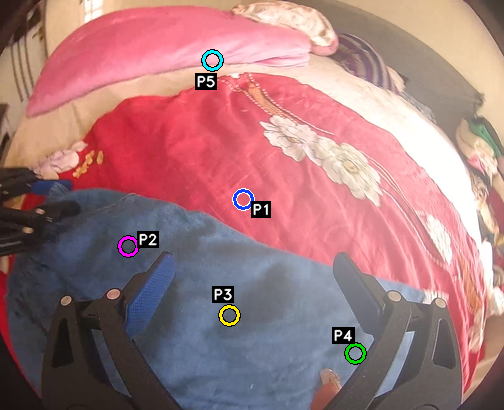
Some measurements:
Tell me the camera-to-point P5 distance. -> 44.8 centimeters
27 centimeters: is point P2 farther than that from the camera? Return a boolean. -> False
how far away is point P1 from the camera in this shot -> 18.4 centimeters
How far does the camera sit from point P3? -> 12.1 centimeters
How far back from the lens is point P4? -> 11.1 centimeters
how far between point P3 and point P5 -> 59.8 centimeters
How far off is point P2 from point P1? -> 11.1 centimeters
